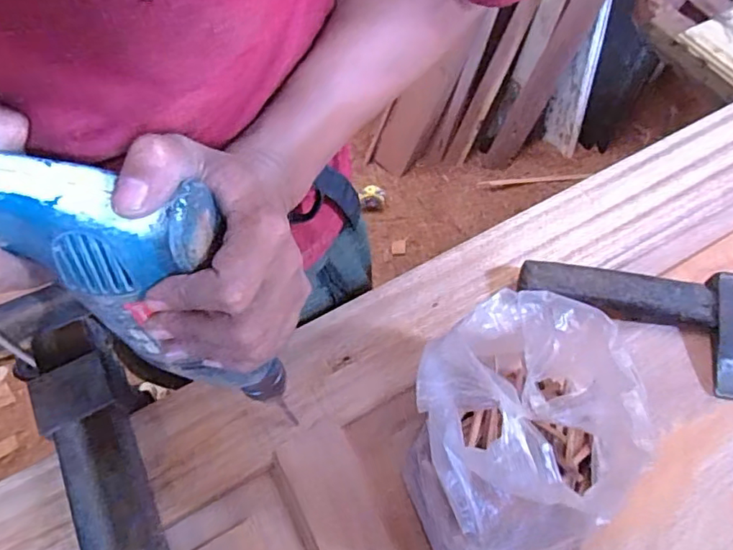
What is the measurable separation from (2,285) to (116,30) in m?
0.132

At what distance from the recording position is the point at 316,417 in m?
0.491

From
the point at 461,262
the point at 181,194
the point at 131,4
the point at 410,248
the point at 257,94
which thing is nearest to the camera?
the point at 131,4

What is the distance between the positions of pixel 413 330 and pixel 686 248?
1.017 ft

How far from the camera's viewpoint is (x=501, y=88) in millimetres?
1597

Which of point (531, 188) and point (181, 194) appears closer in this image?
point (181, 194)

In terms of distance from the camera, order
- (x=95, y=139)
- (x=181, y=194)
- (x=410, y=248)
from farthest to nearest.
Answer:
(x=410, y=248), (x=95, y=139), (x=181, y=194)

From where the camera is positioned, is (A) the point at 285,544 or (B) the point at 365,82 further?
(A) the point at 285,544

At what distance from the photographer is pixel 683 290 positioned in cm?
49.6

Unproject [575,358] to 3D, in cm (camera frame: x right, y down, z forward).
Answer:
(15.3, 6.1, 39.2)

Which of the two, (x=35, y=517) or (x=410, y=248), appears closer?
(x=35, y=517)

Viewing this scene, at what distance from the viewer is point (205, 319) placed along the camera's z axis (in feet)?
0.850

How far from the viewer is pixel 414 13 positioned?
1.130 feet

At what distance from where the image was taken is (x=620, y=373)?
1.196 ft

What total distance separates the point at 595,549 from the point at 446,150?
4.580ft

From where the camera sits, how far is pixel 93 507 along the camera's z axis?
45.4cm

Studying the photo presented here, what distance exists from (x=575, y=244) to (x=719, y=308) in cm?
14.4

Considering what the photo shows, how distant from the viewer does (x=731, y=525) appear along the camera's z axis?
0.420m

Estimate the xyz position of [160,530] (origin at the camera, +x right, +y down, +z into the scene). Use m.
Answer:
(-0.162, 0.203, 0.452)

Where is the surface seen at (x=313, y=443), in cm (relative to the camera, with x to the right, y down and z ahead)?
(-4.4, 14.5, 48.1)

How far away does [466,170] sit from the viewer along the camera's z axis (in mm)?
1663

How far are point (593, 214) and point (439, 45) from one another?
290 millimetres

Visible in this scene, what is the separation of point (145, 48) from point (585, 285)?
41.9cm
